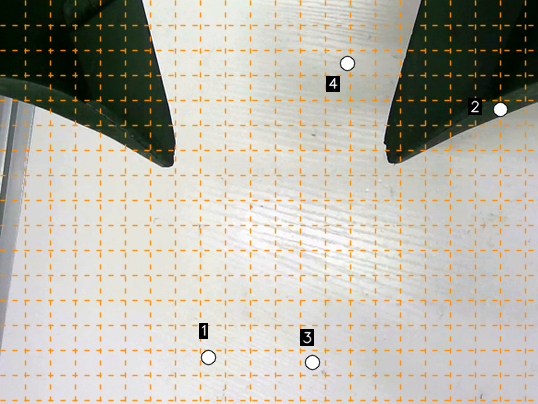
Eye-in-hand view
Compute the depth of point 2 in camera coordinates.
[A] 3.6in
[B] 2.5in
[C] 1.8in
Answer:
A
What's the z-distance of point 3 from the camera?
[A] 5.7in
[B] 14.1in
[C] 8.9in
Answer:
C
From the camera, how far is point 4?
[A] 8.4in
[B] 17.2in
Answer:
A
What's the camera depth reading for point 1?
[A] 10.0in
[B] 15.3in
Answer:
A
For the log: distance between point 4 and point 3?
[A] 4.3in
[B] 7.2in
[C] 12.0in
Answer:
B
